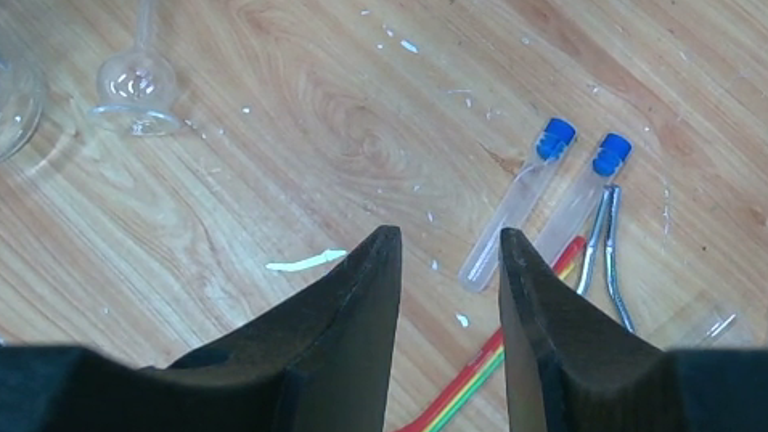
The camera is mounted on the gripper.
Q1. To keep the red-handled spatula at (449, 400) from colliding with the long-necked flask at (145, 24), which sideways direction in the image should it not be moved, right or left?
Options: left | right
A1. left

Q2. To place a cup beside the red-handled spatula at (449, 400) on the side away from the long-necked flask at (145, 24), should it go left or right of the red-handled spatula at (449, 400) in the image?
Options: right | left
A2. right

